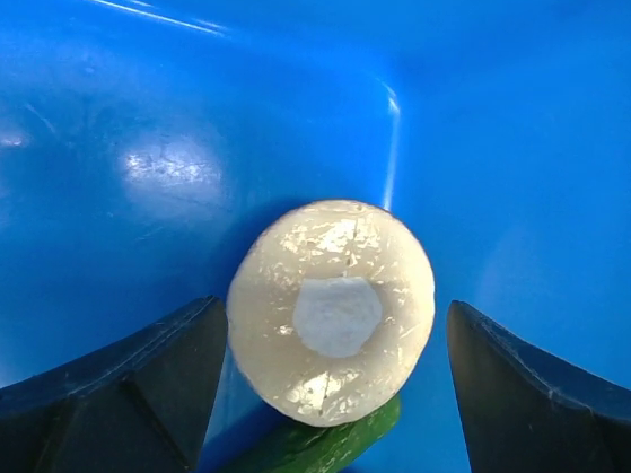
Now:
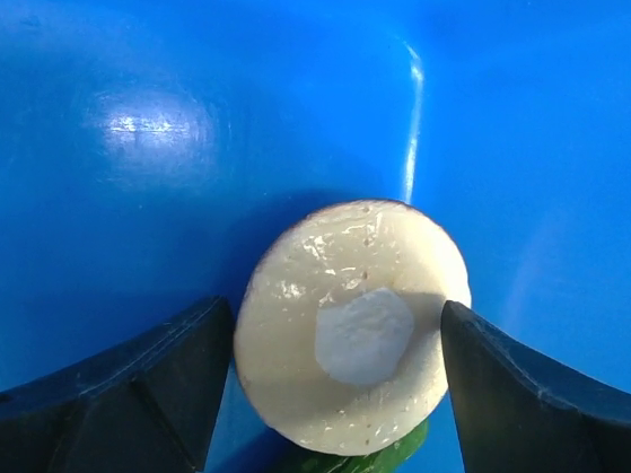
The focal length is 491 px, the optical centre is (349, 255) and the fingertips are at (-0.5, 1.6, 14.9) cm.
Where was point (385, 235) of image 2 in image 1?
[359, 230]
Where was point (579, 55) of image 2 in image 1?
[516, 89]
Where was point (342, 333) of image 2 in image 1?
[321, 312]
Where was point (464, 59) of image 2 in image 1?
[431, 95]
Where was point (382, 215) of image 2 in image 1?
[357, 213]
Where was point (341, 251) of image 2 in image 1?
[321, 241]
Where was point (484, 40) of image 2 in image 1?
[445, 79]
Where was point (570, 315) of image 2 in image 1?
[519, 306]
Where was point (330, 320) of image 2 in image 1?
[310, 298]
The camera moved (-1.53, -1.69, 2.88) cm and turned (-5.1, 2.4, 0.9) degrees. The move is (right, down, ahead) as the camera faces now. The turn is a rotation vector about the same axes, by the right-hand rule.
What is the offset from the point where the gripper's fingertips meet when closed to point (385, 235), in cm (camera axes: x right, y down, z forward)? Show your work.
In image 1: (359, 230)
Lens distortion: small
Without the rotation = (359, 230) rotated by (5.1, -2.4, -0.9) degrees = (338, 186)
Shift in y = 186 - 235 = -49 px
Pixels from centre = 186 - 255 = -69 px
Depth = (focal length * move down - pixels from centre * move ahead) / shift = (491 * (-1.69) - (-69) * 2.88) / (-49) = (-829.79 - (-198.72)) / (-49) = -631.07 / (-49) = 12.9 cm
Right of the camera = (x - centre x) * depth / focal length = (385 - 349) * 12.9 / 491 = 0.9 cm
Down from the camera = (y - centre y) * depth / focal length = (235 - 255) * 12.9 / 491 = -0.5 cm
From the fingertips = (right, down, depth) - fingertips = (0.9, -0.5, 12.9) - (-0.5, 1.6, 14.9) = (1.4, -2.1, -2.0) cm
Between the fingers? no
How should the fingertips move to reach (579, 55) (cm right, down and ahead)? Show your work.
In image 1: (516, 89)
Lens distortion: small
Without the rotation = (516, 89) rotated by (5.1, -2.4, -0.9) degrees = (496, 39)
Shift in x = 496 - 579 = -83 px
Pixels from centre = 496 - 349 = 147 px
Depth = (focal length * move right - pixels from centre * move ahead) / shift = (491 * (-1.53) - 147 * 2.88) / (-83) = (-751.23 - 423.36) / (-83) = -1174.59 / (-83) = 14.2 cm
Right of the camera = (x - centre x) * depth / focal length = (579 - 349) * 14.2 / 491 = 6.7 cm
Down from the camera = (y - centre y) * depth / focal length = (55 - 255) * 14.2 / 491 = -5.8 cm
From the fingertips = (right, down, depth) - fingertips = (6.7, -5.8, 14.2) - (-0.5, 1.6, 14.9) = (7.2, -7.4, -0.7) cm
Between the fingers? no
